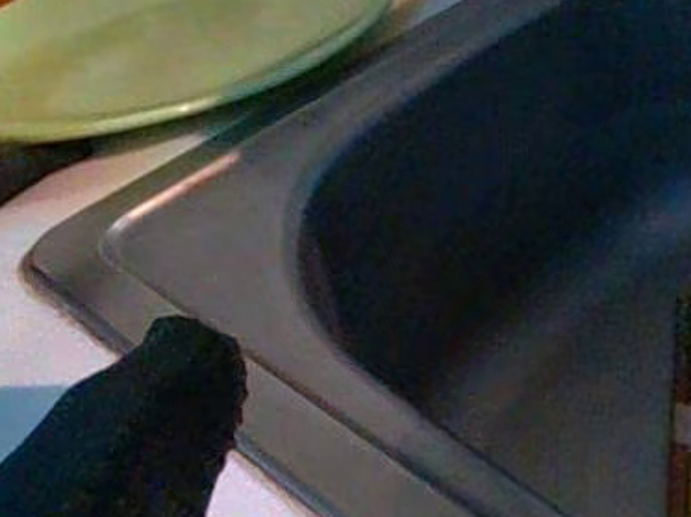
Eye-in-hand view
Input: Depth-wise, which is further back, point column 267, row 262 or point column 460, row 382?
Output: point column 460, row 382
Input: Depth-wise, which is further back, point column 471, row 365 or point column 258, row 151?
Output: point column 471, row 365
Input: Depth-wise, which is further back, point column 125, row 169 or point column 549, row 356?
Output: point column 549, row 356
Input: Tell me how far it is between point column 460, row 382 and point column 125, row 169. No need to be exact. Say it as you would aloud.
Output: twenty centimetres
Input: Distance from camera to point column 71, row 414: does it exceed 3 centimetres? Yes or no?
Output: yes
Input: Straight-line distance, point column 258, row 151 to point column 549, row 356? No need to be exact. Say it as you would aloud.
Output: twenty-one centimetres
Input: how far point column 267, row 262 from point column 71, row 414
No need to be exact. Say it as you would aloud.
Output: seventeen centimetres
